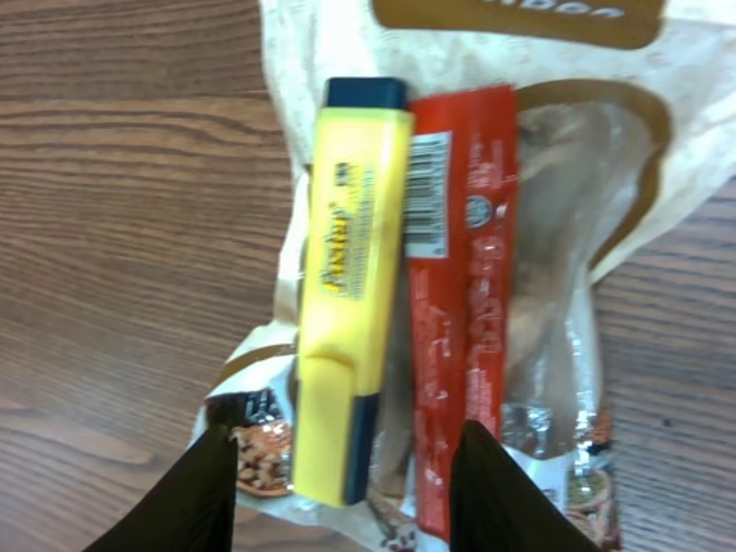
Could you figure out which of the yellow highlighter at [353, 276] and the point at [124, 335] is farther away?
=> the point at [124, 335]
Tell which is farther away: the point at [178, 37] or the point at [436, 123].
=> the point at [178, 37]
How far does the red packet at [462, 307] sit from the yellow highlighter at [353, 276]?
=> 3.0 cm
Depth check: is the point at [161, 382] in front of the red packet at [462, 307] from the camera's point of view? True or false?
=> false
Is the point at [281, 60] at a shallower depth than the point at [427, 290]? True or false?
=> false
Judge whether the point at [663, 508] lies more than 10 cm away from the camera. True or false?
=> true
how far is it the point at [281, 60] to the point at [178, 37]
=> 6.8 cm
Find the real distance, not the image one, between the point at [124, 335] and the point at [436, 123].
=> 17.8 cm
